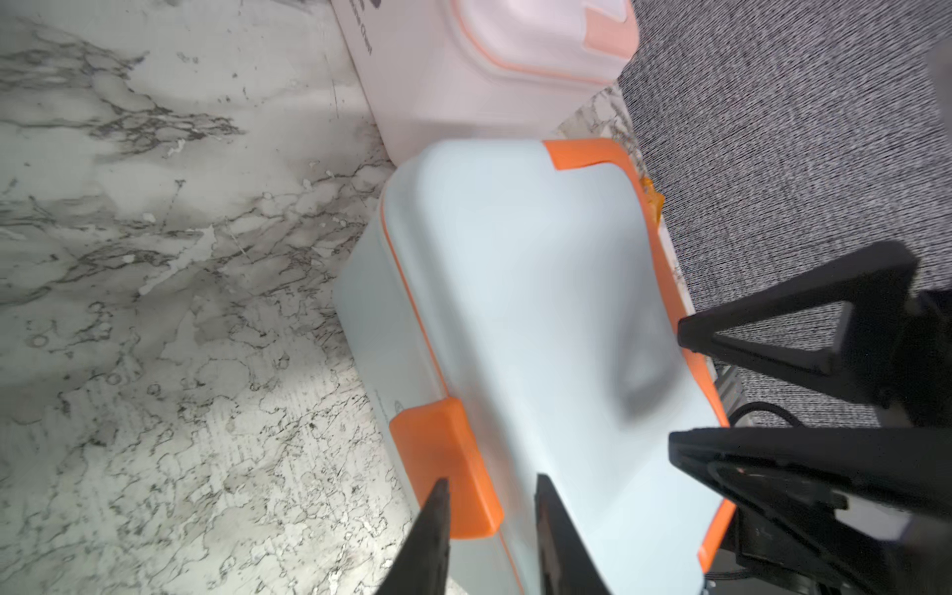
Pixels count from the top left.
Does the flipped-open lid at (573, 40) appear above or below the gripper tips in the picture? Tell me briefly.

In the picture, the flipped-open lid at (573, 40) is above the gripper tips.

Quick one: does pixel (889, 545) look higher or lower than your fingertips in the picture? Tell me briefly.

Pixel (889, 545) is lower in the picture.

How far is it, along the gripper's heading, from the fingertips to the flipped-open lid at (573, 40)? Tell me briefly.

172 mm.

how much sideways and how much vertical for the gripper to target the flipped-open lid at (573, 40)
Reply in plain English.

50 mm to the right and 128 mm up to line up with the flipped-open lid at (573, 40).

